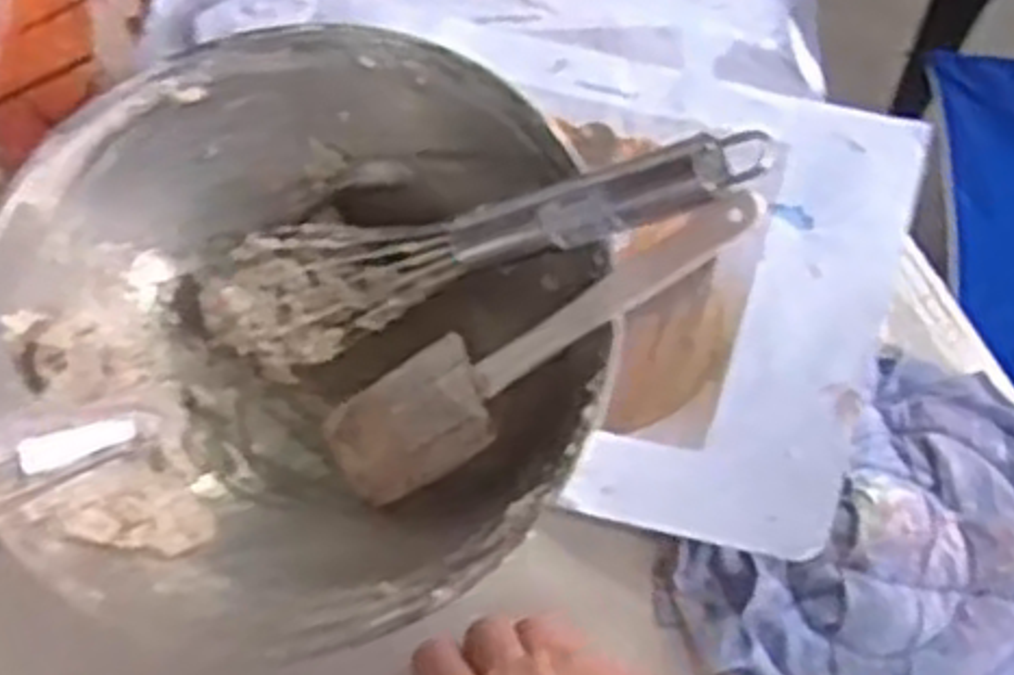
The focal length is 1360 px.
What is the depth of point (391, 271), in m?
0.503
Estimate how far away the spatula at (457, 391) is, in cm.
52.6
